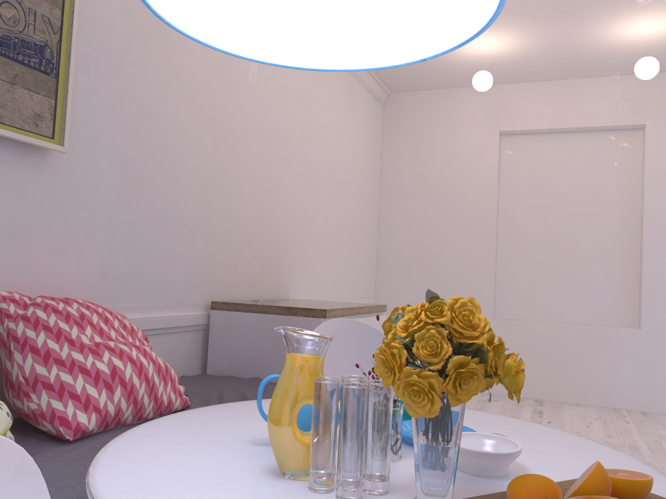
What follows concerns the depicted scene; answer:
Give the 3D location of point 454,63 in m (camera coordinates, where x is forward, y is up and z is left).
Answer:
(5.06, 1.63, -1.07)

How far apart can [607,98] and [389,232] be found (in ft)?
7.58

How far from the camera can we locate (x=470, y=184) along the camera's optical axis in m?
5.54

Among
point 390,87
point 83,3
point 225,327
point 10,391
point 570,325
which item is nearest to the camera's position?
point 10,391

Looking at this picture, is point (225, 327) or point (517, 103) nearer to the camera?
point (225, 327)

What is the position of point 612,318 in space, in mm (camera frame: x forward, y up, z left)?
(5141, -617, -2490)

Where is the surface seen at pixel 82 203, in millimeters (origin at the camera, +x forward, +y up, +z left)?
(2247, 181, 977)

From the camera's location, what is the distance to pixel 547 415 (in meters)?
4.56

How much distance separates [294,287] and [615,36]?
10.1 feet

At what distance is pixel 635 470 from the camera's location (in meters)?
1.18

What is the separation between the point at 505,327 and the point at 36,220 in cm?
430

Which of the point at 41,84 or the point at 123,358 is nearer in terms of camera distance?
the point at 123,358

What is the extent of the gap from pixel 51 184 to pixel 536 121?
14.7 ft

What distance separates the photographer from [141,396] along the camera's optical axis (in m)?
1.84

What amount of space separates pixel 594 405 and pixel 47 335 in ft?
15.3

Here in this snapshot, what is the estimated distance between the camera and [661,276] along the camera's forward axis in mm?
4900

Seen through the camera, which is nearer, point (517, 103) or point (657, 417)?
point (657, 417)

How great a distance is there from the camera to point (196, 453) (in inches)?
45.0

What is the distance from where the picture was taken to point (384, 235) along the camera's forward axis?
5.83m

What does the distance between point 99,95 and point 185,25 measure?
58.0 inches

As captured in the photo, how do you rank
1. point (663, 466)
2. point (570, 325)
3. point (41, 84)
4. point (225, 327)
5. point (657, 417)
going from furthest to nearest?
1. point (570, 325)
2. point (657, 417)
3. point (663, 466)
4. point (225, 327)
5. point (41, 84)

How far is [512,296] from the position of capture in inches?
215

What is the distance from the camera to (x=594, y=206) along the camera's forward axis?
207 inches
